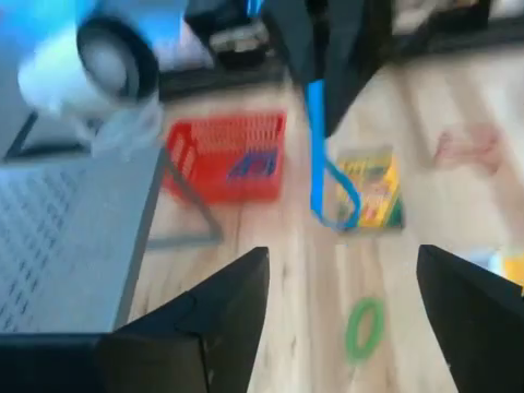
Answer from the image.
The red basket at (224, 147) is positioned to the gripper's left.
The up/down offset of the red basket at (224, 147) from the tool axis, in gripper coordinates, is 0.04 meters down.
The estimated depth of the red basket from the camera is 0.49 meters.
